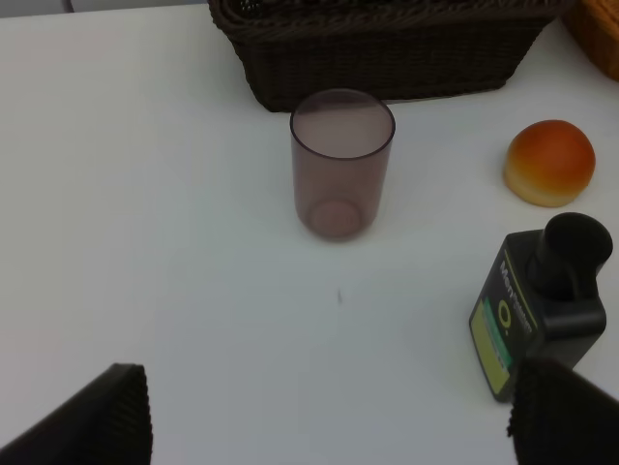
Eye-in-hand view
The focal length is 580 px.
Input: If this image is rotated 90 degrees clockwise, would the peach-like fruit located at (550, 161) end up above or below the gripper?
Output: Below.
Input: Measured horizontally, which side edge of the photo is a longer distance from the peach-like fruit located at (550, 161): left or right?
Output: Left.
